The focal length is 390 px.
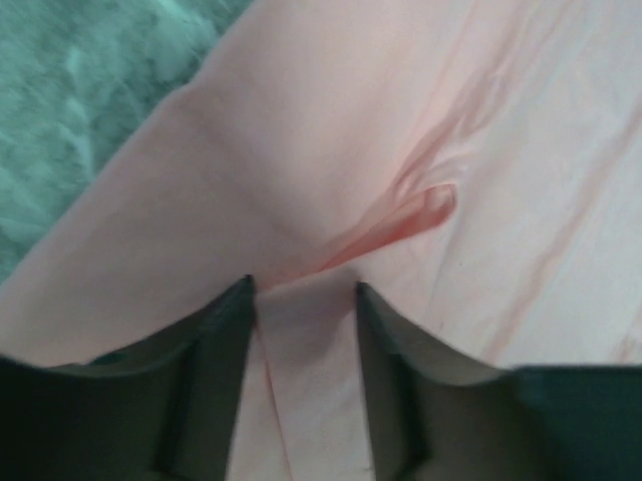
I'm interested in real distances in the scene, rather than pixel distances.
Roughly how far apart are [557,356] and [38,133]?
29.1 cm

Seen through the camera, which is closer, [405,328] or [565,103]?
[405,328]

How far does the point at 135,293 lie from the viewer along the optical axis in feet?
0.46

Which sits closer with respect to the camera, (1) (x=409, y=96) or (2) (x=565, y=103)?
(1) (x=409, y=96)

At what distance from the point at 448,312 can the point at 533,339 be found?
2.90 inches

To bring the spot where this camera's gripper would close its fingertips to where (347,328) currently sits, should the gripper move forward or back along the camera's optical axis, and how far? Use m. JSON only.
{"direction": "forward", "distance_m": 0.027}

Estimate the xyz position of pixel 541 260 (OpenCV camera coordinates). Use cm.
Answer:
(12.7, 1.0, 22.3)

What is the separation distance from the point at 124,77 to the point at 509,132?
174mm

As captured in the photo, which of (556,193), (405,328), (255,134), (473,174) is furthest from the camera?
(556,193)

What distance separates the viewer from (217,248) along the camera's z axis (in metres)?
0.15

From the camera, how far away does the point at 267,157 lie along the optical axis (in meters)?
0.15

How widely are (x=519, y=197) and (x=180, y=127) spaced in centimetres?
17.1

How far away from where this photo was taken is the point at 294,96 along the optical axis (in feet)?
0.49

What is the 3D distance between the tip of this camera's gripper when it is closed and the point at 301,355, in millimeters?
38

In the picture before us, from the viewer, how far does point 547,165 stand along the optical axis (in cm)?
21.2

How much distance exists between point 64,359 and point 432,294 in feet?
0.52

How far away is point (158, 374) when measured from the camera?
6.5 cm

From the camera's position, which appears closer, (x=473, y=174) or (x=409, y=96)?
(x=409, y=96)

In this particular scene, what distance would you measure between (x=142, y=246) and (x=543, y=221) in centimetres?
20.4

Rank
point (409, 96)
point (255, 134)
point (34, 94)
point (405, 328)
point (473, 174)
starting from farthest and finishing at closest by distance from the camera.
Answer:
1. point (473, 174)
2. point (409, 96)
3. point (255, 134)
4. point (34, 94)
5. point (405, 328)

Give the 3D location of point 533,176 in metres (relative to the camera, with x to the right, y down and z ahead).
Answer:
(0.114, -0.035, 0.209)

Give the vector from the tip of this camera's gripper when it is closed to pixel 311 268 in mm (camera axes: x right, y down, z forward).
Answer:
(2, -7, 16)

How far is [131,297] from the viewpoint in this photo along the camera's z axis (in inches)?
5.49

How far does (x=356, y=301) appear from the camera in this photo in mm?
159

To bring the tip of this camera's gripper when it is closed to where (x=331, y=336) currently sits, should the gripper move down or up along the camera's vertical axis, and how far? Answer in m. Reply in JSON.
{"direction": "down", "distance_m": 0.024}

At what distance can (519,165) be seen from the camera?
0.666 feet

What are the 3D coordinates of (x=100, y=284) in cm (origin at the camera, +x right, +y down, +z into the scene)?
(-7.6, 1.4, 13.5)
